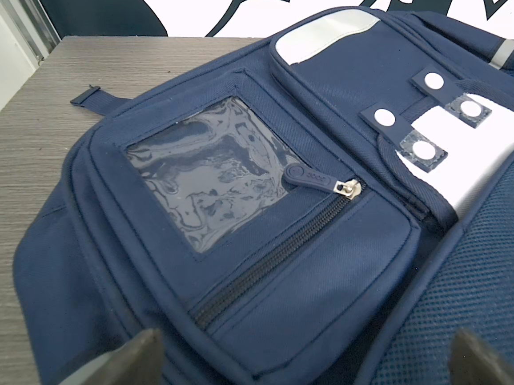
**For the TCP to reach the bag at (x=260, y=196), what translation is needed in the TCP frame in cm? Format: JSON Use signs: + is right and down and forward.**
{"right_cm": -2.1, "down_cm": -0.5, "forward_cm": 8.5}

